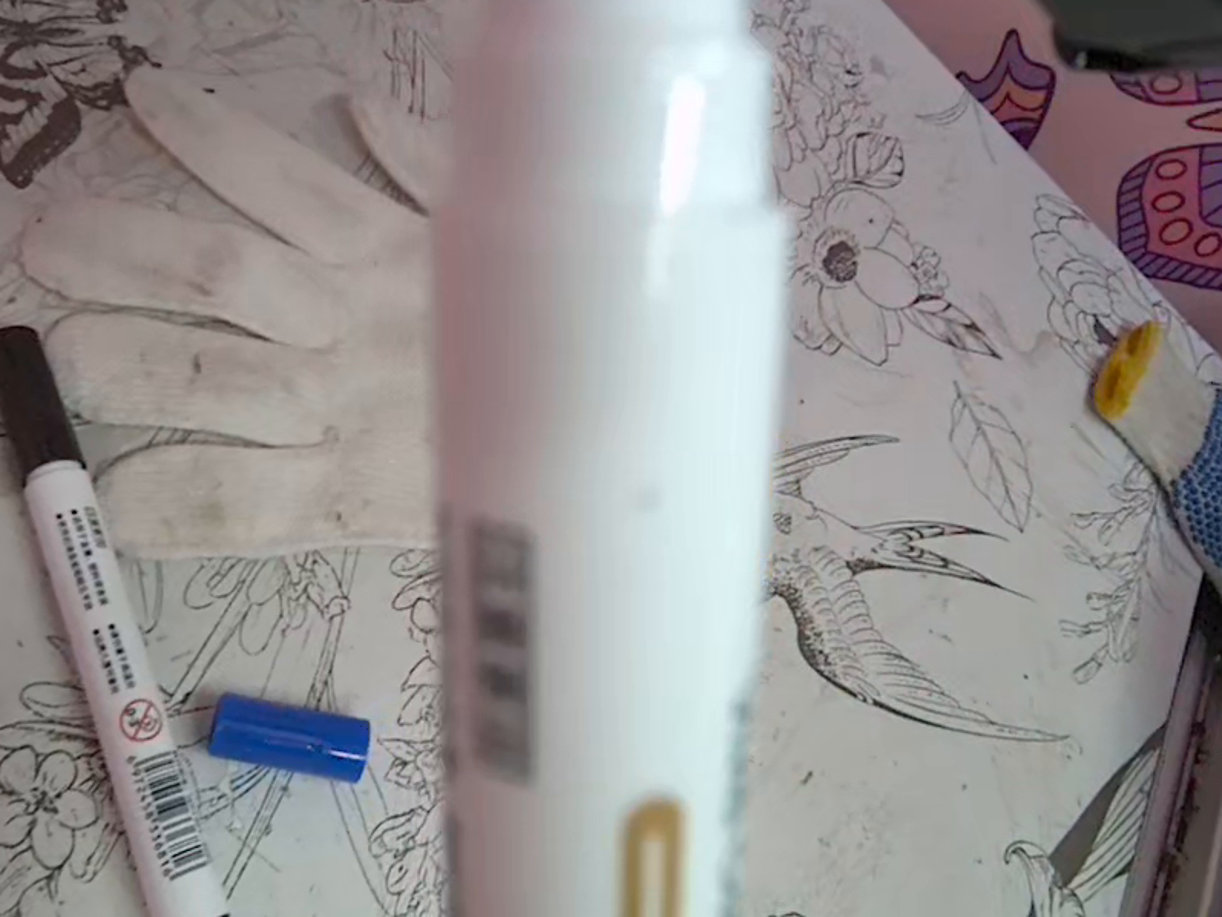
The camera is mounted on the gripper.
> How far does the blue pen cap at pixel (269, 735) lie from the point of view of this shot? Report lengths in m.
0.227 m
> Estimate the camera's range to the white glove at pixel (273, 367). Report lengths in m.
0.267 m
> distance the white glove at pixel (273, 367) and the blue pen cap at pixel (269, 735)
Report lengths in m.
0.091 m
